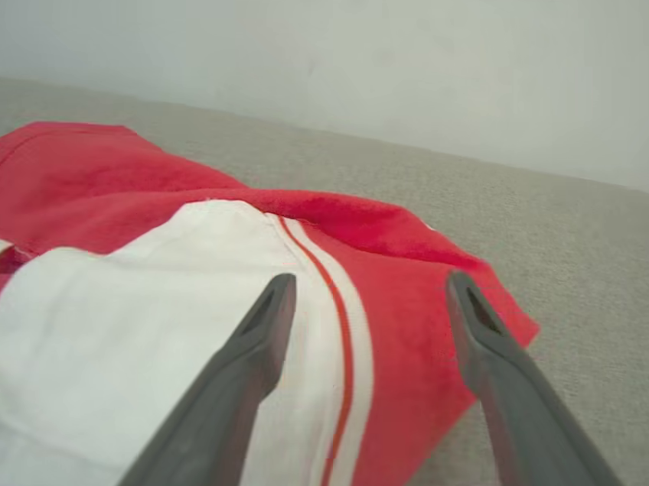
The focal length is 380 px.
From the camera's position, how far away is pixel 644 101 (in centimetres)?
40.5

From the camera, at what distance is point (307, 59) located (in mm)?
493

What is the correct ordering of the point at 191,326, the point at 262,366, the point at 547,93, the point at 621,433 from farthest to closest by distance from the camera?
1. the point at 547,93
2. the point at 621,433
3. the point at 191,326
4. the point at 262,366

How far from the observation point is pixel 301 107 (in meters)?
0.543

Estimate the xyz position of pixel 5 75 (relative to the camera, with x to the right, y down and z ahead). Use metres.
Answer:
(-0.499, -0.264, 0.639)

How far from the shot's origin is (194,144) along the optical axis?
339 millimetres

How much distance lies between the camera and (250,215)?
193 mm

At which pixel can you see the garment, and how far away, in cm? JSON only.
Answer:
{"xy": [83, 176], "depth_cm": 25.0}

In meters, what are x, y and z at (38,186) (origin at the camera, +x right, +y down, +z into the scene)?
(-0.166, -0.033, 0.240)

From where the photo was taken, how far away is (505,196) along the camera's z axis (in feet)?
1.019

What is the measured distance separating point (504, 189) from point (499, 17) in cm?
22.5

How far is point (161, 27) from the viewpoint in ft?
1.698

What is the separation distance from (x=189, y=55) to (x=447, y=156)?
38.6cm

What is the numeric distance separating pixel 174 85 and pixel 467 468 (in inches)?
23.47

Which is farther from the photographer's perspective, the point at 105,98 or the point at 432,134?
the point at 432,134

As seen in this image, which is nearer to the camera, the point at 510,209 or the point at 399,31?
the point at 510,209

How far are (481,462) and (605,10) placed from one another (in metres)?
0.471

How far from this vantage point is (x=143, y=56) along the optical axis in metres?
0.554
